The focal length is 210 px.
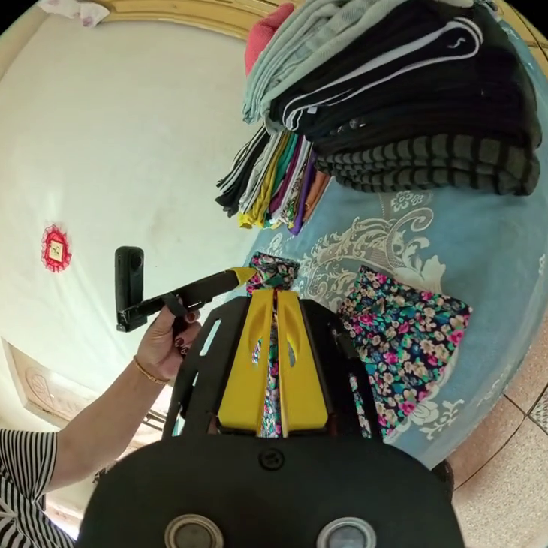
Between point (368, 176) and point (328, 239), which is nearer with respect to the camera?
point (368, 176)

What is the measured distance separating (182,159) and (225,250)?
1.856ft

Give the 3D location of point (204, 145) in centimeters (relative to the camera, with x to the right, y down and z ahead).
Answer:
(-35.0, -67.1, 95.6)

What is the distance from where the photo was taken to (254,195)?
58.8 cm

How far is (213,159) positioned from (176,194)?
0.264 metres

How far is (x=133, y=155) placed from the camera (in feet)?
2.861

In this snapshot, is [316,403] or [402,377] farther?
[402,377]

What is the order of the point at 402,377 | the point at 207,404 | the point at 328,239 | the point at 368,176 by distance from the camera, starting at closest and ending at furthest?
the point at 207,404, the point at 402,377, the point at 368,176, the point at 328,239

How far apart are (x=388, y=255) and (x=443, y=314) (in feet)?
0.456

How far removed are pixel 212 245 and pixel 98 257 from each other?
0.728 meters

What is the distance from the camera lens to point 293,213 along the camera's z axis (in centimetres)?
62.7

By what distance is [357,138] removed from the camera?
0.307m

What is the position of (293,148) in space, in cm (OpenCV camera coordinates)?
(6.1, -38.8, 59.2)

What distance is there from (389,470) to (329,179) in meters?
0.689

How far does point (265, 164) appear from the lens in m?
0.574

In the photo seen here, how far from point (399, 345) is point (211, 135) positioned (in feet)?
3.870

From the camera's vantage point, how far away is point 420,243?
0.788 feet

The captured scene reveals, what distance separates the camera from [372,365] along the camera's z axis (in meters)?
0.235

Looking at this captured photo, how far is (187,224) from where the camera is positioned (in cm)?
111.0

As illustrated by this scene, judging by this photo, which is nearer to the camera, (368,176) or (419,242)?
(419,242)

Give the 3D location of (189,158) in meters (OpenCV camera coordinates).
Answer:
(-0.429, -0.609, 0.964)

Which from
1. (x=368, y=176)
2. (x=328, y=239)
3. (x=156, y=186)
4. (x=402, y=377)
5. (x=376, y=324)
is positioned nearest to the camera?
(x=402, y=377)

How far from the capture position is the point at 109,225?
3.207 feet
